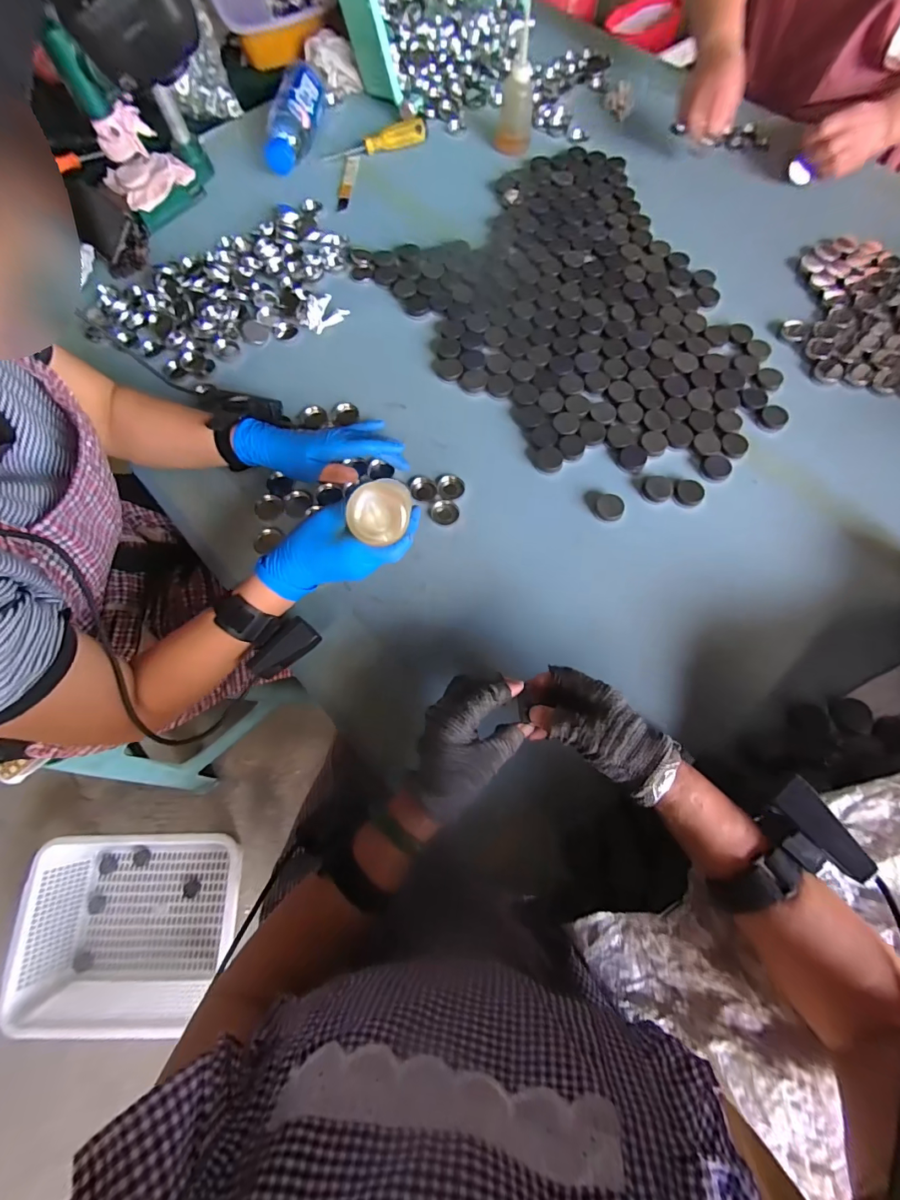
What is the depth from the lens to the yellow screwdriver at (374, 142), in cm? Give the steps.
Edges: (323, 157), (427, 128)
True span across the line of sight ≈ 18.5 cm
Apparent span = √((427 − 323)² + (157 − 128)²) = 108 px
Focal length ≈ 440 px
Distance = focal length × true span ÷ apparent span = 440 × 18.5 ÷ 108 = 75.4 cm
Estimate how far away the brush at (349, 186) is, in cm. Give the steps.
Edges: (353, 155), (340, 211)
True span across the line of sight ≈ 9.6 cm
Apparent span = √((353 − 340)² + (211 − 155)²) = 57 px
Distance = focal length × true span ÷ apparent span = 440 × 9.6 ÷ 57 = 74.1 cm
